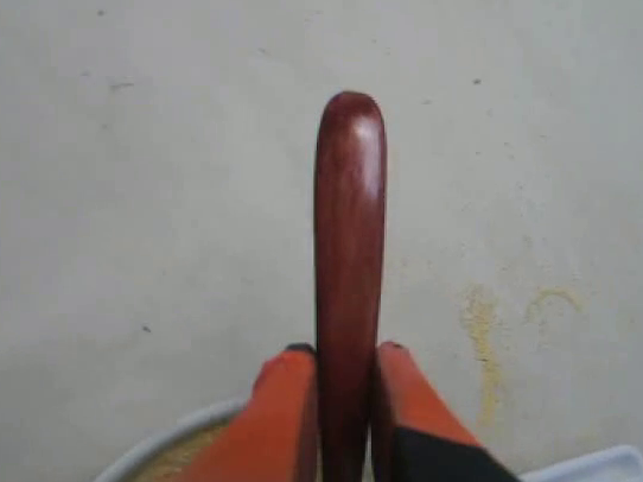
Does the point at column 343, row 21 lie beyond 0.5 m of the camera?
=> nope
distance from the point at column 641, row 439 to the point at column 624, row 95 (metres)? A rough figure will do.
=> 0.25 m
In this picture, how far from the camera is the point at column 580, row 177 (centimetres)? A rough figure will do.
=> 38 cm
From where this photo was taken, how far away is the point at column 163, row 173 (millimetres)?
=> 211 mm
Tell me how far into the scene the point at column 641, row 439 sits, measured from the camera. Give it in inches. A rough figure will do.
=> 16 in
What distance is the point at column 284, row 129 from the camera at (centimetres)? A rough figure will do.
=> 24 cm
